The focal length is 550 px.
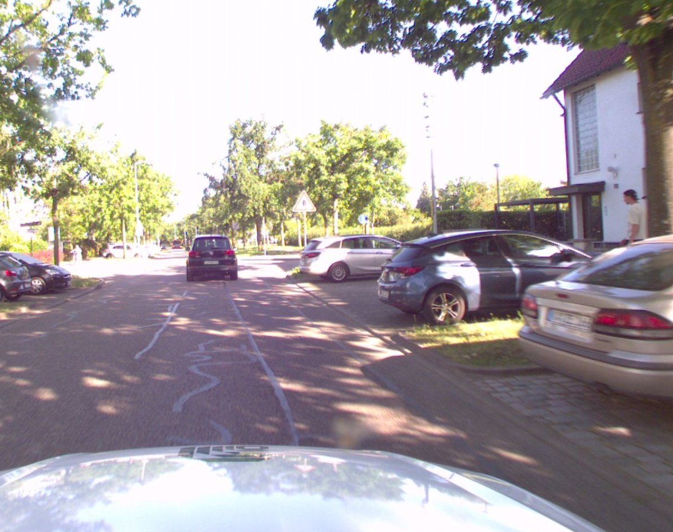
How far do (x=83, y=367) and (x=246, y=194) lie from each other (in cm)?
4127

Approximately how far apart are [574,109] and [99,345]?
21.4 m

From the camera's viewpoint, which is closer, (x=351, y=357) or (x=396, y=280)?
(x=351, y=357)

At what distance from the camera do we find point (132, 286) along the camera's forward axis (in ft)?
62.0

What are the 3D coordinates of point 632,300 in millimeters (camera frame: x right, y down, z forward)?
(2065, 226, 4642)

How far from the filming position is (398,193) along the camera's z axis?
141 ft

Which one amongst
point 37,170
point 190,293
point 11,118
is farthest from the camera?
point 37,170

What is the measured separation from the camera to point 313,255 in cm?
1793

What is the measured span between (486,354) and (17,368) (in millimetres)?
5788

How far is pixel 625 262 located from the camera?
18.0ft

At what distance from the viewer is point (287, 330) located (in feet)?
29.9

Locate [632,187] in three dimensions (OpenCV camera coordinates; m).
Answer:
(9.50, -2.65, 21.08)

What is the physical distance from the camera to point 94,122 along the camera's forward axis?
20.9 meters

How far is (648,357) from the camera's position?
4.56 m

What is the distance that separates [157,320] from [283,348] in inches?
140

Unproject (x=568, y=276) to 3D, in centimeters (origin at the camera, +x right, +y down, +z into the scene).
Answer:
(198, 8, 557)

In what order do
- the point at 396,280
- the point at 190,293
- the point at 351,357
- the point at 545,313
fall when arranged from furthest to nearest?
the point at 190,293 > the point at 396,280 > the point at 351,357 > the point at 545,313

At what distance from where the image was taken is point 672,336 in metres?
4.54

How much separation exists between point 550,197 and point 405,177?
18998mm

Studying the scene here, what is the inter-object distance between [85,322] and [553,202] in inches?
931

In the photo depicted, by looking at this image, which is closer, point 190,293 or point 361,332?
point 361,332

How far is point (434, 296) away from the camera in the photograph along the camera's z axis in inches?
373

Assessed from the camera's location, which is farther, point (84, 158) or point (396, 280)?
point (84, 158)
